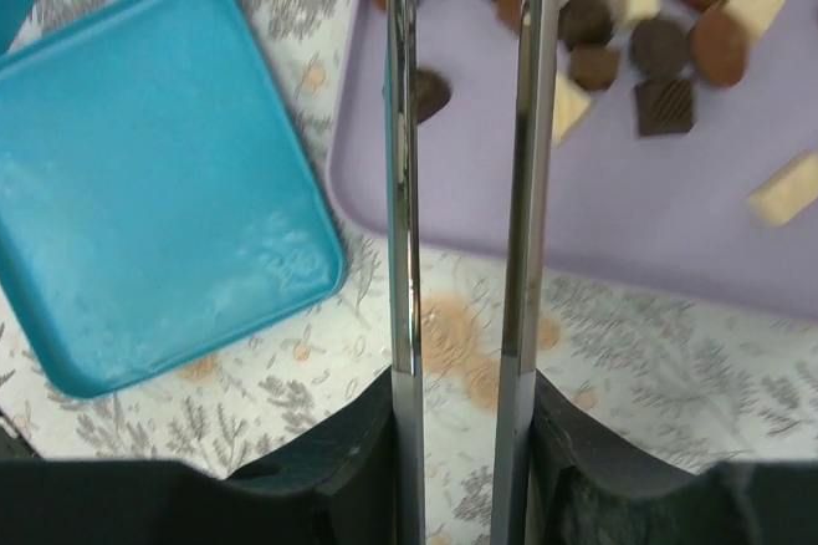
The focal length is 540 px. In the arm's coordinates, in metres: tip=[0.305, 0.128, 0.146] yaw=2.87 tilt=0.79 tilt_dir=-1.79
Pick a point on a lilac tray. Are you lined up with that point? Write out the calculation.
Lilac tray: pixel (657, 229)
Going straight down, the gripper lands at: (481, 314)
Offset right in the picture ≈ 0.092 m
Offset up in the picture ≈ 0.044 m
Picture right, in the arm's axes = (cos(yaw), sin(yaw)) = (cos(2.87), sin(2.87)) = (-0.963, 0.268)
Picture up, in the arm's axes = (-sin(yaw), cos(yaw)) = (-0.268, -0.963)
Move = offset right × picture right + offset up × picture up = 0.092 × (-0.963, 0.268) + 0.044 × (-0.268, -0.963) = (-0.100, -0.018) m
Goal = tip + move = (0.305, 0.128) + (-0.100, -0.018) = (0.205, 0.110) m
Distance to move = √((-0.100)² + (-0.018)²) = 0.102 m
Lined up (within 0.02 m)? 0.102 ≥ 0.02, so no
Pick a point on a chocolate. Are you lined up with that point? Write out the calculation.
Chocolate: pixel (660, 59)
Going straight down, the gripper lands at: (481, 314)
Offset right in the picture ≈ 0.088 m
Offset up in the picture ≈ 0.125 m
Picture right, in the arm's axes = (cos(yaw), sin(yaw)) = (cos(2.87), sin(2.87)) = (-0.963, 0.268)
Picture up, in the arm's axes = (-sin(yaw), cos(yaw)) = (-0.268, -0.963)
Move = offset right × picture right + offset up × picture up = 0.088 × (-0.963, 0.268) + 0.125 × (-0.268, -0.963) = (-0.118, -0.097) m
Goal = tip + move = (0.305, 0.128) + (-0.118, -0.097) = (0.187, 0.031) m
Distance to move = √((-0.118)² + (-0.097)²) = 0.153 m
Lined up (within 0.02 m)? 0.153 ≥ 0.02, so no
